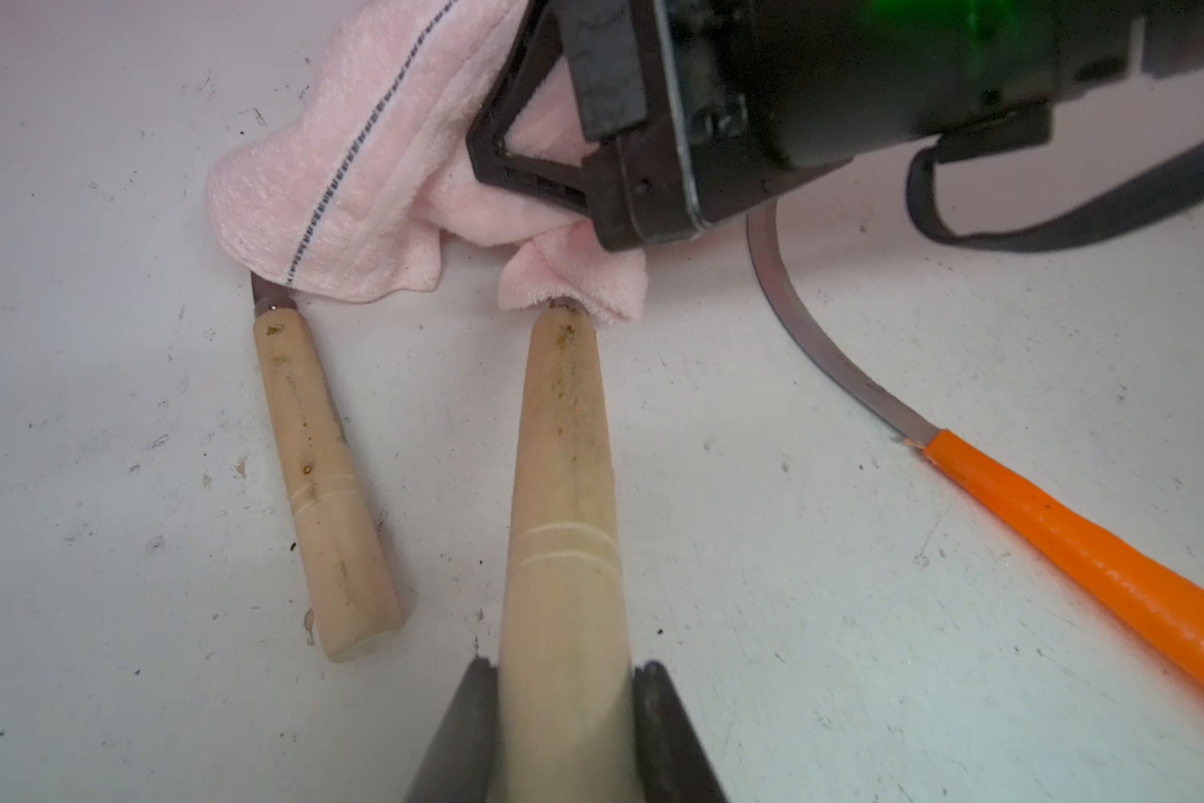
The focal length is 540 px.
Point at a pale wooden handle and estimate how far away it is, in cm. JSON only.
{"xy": [356, 607], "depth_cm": 15.9}
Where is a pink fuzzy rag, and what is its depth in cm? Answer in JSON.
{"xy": [335, 201], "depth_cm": 19.6}
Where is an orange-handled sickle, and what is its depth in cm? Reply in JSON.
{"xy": [1086, 550], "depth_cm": 18.8}
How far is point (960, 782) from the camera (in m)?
0.17
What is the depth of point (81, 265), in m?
0.24
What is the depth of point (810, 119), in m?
0.11
